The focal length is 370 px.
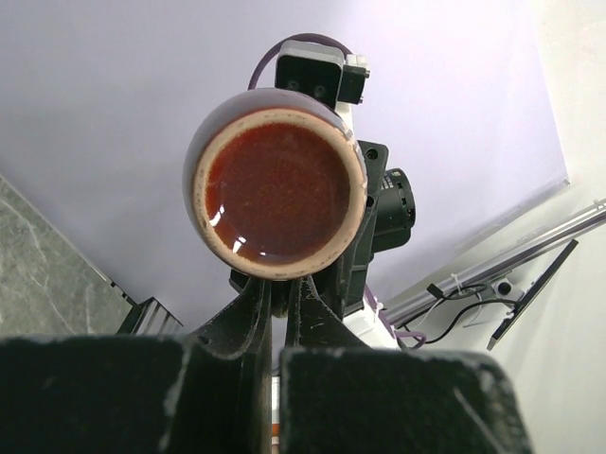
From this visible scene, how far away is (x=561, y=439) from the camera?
1.06 m

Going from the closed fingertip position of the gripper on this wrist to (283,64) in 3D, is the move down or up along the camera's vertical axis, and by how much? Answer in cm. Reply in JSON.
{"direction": "up", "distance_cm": 12.2}

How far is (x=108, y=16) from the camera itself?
1.787 feet

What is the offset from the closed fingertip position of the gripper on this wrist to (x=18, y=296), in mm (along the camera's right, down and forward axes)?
(-385, 75, 356)

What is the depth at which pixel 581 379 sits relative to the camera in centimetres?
95.8

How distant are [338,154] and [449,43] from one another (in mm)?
653

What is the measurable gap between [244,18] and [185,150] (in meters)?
0.23

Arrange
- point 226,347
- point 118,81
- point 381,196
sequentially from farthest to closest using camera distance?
point 118,81 → point 381,196 → point 226,347

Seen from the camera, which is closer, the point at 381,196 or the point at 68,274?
the point at 381,196

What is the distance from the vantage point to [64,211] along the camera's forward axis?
25.70 inches

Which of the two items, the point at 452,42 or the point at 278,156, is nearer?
the point at 278,156

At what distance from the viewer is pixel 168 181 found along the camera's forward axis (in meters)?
0.66

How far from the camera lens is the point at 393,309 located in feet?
2.54

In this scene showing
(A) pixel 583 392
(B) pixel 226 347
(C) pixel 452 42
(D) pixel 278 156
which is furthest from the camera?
(A) pixel 583 392

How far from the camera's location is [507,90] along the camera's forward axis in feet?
2.19

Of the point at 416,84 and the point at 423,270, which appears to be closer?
the point at 416,84

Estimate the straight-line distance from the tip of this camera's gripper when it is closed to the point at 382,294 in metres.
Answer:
0.71

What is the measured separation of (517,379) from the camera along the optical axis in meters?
0.94

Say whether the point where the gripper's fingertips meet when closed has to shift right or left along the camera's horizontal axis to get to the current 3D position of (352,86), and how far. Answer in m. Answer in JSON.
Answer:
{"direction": "right", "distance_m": 0.039}

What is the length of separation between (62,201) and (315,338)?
0.72 m

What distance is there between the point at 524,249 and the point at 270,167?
2.515 ft

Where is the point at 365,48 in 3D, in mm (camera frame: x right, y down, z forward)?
(106, -299, 608)

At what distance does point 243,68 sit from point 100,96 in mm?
233

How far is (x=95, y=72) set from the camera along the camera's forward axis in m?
0.57

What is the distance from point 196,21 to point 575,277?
0.92m

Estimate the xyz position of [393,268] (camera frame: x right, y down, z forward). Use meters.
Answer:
(0.198, 0.083, 0.799)

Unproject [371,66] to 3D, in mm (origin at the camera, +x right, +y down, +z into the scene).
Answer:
(118, -274, 621)
